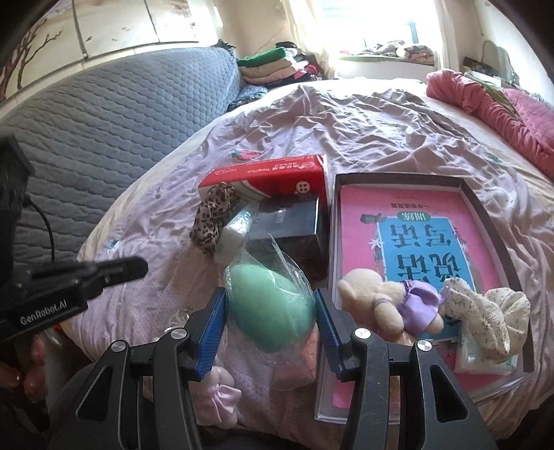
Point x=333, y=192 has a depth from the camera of 268 mm.
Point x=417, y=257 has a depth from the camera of 204 mm.
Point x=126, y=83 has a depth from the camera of 545 mm.
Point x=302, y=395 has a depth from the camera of 141 mm.
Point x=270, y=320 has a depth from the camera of 97 mm.
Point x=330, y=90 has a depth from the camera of 987 mm.
